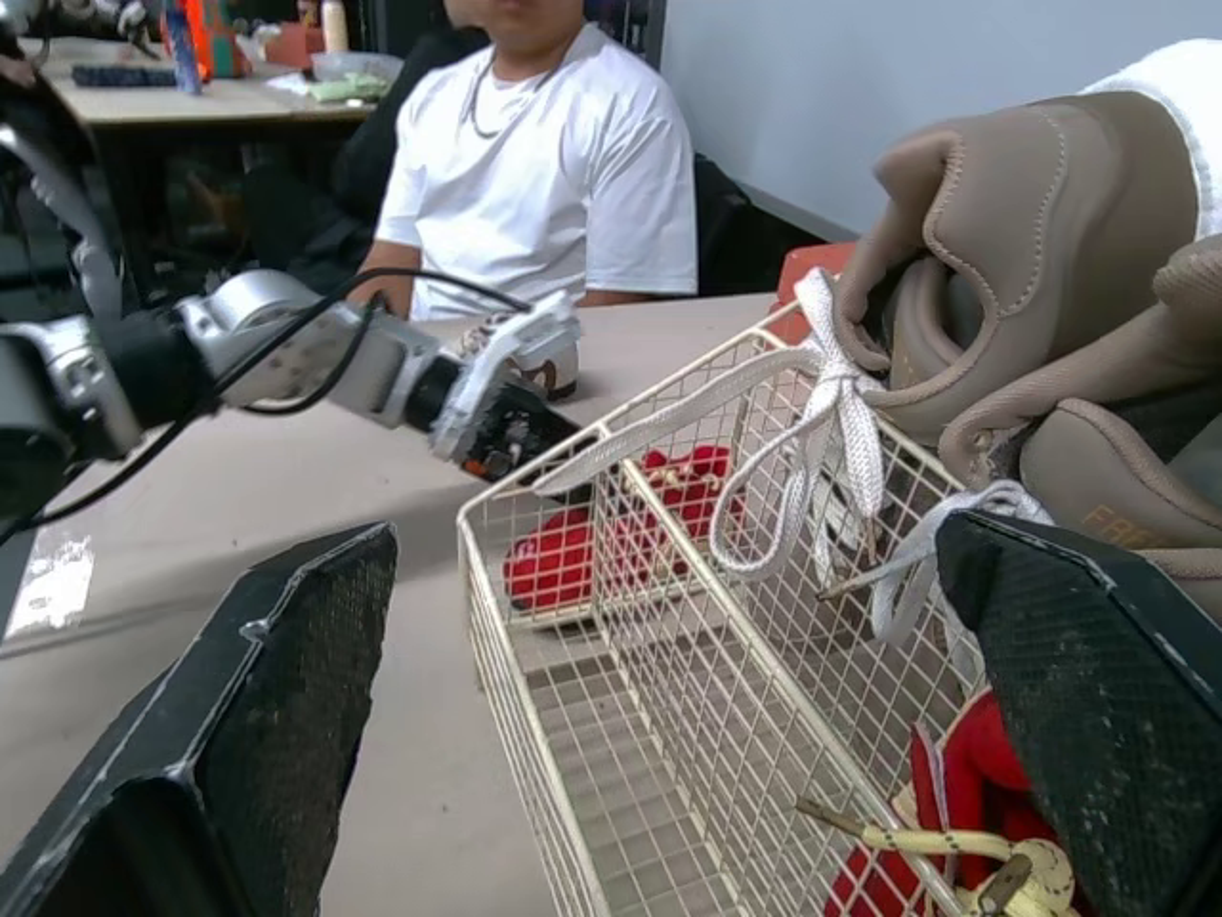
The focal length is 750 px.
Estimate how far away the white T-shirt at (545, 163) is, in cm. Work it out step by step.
Real size ~ 39.8 cm
Opposite edges: (392, 171), (692, 156)
Size in the image = sqrt((692 - 392)**2 + (171 - 156)**2) = 300 px
Distance = focal length * real size / size in the image = 750 * 39.8 / 300 = 99.5 cm
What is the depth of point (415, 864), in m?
0.29
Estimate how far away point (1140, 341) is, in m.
0.18
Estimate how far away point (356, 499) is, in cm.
48.1
